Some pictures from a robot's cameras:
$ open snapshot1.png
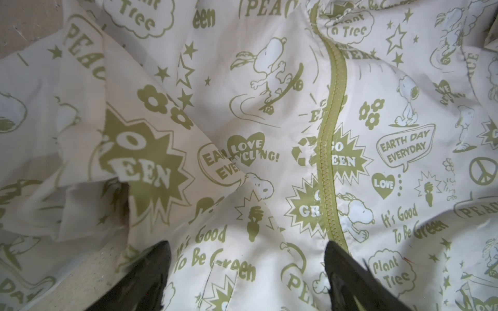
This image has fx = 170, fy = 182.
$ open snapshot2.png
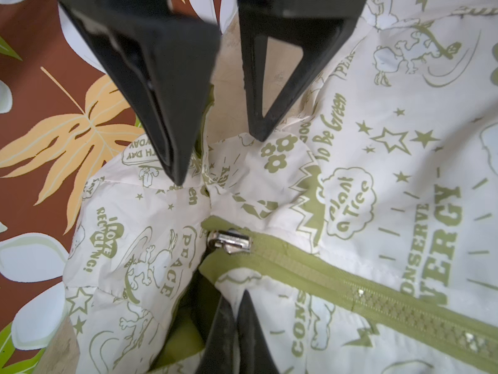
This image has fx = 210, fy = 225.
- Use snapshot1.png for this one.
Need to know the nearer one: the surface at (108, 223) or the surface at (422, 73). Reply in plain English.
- The surface at (108, 223).
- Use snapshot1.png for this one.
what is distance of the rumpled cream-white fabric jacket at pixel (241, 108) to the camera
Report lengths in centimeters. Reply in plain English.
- 15.4 centimeters.
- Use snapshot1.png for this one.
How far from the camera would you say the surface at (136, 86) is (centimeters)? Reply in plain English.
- Depth: 9.5 centimeters.
